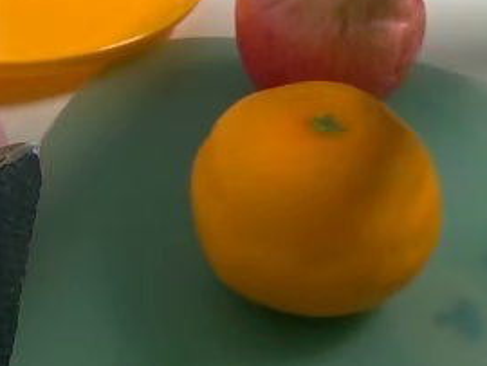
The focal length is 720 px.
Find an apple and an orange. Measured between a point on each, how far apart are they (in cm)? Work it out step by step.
Apple: at (332, 9), depth ≈ 26.3 cm
Orange: at (312, 199), depth ≈ 18.9 cm
Offset in the image plane ≈ 6.2 cm
Depth offset = 26.3 - 18.9 = 7.4 cm
Total distance = √(offset in the image plane² + depth offset²) = √(6.2² + 7.4²) = 9.7 cm
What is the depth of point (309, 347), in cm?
21.4
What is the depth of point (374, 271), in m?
0.192
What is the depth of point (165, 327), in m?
0.215
